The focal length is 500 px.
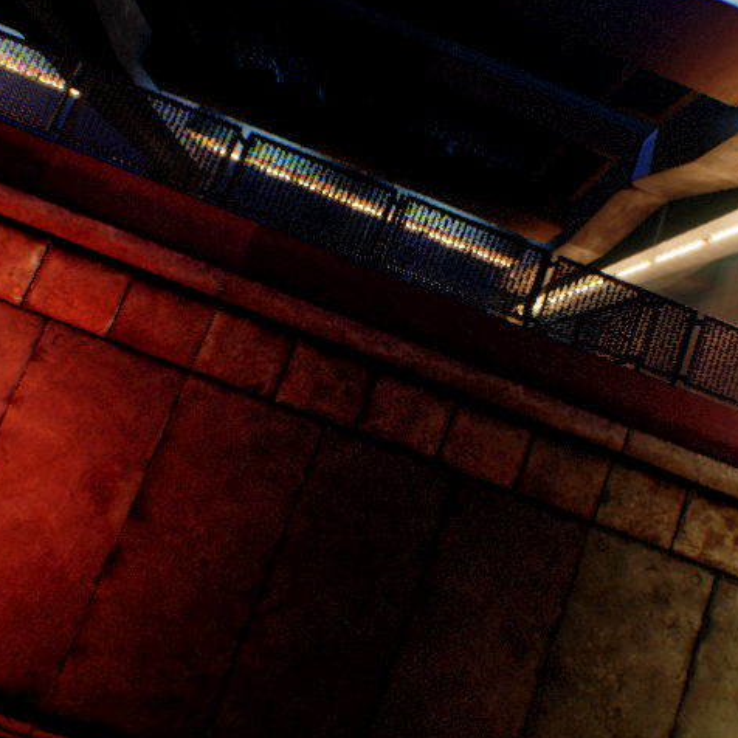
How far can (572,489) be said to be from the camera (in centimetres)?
708

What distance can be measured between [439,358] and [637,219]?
41.5 ft

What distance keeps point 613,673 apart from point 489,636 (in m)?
1.85

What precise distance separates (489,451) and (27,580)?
631 cm

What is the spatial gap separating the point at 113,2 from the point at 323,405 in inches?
696

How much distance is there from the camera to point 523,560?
7.09 meters

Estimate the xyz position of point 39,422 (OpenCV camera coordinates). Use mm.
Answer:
(-4370, 678, 7002)

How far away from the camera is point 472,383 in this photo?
6903 millimetres

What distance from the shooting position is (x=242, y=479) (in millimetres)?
7046

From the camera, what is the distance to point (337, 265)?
726 cm

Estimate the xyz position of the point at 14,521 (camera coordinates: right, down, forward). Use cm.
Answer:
(-461, 196, 700)

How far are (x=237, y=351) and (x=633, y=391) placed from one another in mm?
5849

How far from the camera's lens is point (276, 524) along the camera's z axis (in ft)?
23.1

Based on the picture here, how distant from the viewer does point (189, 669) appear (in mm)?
7008

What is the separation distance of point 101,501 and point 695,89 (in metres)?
13.4

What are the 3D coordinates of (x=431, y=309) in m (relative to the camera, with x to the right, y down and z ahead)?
(0.95, -0.91, 7.28)

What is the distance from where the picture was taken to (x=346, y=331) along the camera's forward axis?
688 centimetres

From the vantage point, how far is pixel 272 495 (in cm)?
705
